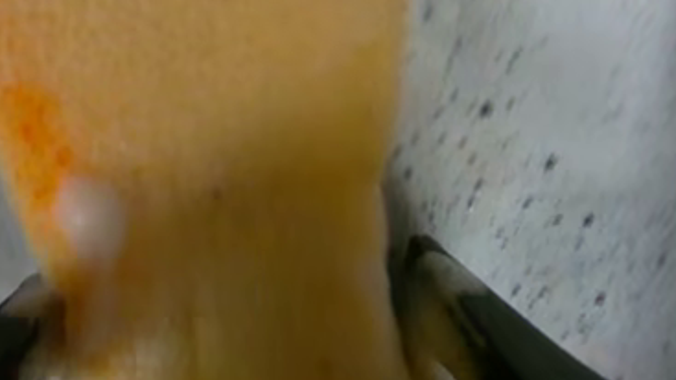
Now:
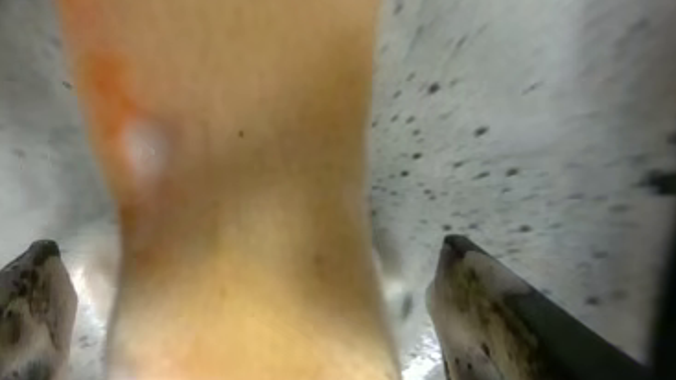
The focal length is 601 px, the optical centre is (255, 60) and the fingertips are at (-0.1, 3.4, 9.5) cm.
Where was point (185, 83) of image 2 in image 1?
[140, 125]
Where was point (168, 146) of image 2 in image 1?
[122, 212]
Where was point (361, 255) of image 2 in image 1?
[380, 351]
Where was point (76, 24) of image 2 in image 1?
out of view
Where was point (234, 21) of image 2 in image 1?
[203, 34]
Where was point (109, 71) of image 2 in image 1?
[35, 111]
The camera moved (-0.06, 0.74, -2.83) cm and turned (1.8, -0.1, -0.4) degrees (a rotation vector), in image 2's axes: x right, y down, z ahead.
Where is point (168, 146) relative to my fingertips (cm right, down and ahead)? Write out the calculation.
Match in image 1: (122, 212)
Lens distortion: small
With the camera's turn undone = (122, 212) rotated by (-1.8, 0.1, 0.4) degrees = (121, 231)
Parallax in y = 231 - 146 = 85 px
Pixels from centre = 231 - 60 = 171 px
Depth = (focal length × move down - pixels from centre × move ahead) / parallax = (601 × 0.74 - 171 × (-2.83)) / 85 = (444.74 - (-483.93)) / 85 = 928.67 / 85 = 10.9 cm
Right of the camera = (x - centre x) × depth / focal length = (168 - 255) × 10.9 / 601 = -1.6 cm
Down from the camera = (y - centre y) × depth / focal length = (146 - 60) × 10.9 / 601 = 1.6 cm
Offset = (right, down, depth) - fingertips = (-1.6, 1.6, 10.9) - (-0.1, 3.4, 9.5) = (-1.5, -1.8, 1.4) cm
Between the fingers? no
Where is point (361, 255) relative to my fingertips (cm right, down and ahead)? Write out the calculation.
Match in image 1: (380, 351)
Lens distortion: small
With the camera's turn undone = (380, 351) rotated by (-1.8, 0.1, 0.4) degrees = (381, 376)
Parallax in y = 376 - 255 = 121 px
Pixels from centre = 376 - 60 = 316 px
Depth = (focal length × move down - pixels from centre × move ahead) / parallax = (601 × 0.74 - 316 × (-2.83)) / 121 = (444.74 - (-894.28)) / 121 = 1339.02 / 121 = 11.1 cm
Right of the camera = (x - centre x) × depth / focal length = (361 - 255) × 11.1 / 601 = 2.0 cm
Down from the camera = (y - centre y) × depth / focal length = (255 - 60) × 11.1 / 601 = 3.6 cm
Offset = (right, down, depth) - fingertips = (2.0, 3.6, 11.1) - (-0.1, 3.4, 9.5) = (2.1, 0.2, 1.6) cm
Between the fingers? maybe
